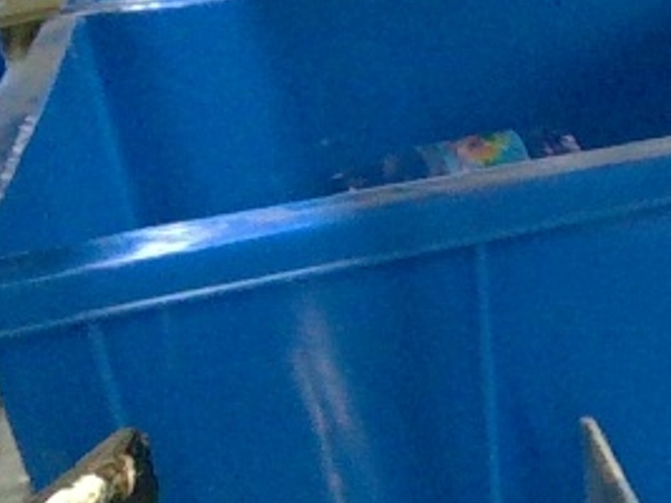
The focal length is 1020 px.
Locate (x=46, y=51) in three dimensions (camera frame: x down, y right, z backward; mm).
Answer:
(-90, -127, -475)

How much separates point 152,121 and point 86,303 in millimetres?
343

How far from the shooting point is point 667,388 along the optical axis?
11.89 inches

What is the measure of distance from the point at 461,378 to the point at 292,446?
0.165 ft

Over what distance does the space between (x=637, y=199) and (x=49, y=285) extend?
0.150 m

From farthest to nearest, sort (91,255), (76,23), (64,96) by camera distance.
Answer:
1. (76,23)
2. (64,96)
3. (91,255)

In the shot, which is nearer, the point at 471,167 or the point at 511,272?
the point at 511,272

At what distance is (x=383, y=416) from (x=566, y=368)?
0.055 metres

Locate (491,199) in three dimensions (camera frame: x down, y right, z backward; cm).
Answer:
(-1.3, 4.1, -26.1)

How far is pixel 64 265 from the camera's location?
10.00 inches

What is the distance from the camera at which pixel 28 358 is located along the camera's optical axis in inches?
10.37

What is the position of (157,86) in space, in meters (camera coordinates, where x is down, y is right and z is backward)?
(-0.091, -0.096, -0.580)

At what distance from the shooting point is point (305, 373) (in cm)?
27.8

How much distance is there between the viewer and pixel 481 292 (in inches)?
10.80

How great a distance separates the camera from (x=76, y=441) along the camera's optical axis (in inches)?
10.89

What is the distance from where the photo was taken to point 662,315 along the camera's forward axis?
0.290 metres

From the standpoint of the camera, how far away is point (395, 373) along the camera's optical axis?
283mm

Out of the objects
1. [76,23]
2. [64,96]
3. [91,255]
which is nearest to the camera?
[91,255]

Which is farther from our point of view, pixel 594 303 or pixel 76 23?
pixel 76 23

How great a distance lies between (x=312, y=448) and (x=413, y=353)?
4.0cm

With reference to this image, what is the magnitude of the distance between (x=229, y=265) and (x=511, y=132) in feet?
1.341

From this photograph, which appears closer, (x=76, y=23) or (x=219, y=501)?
(x=219, y=501)

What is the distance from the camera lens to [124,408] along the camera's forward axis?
0.273m
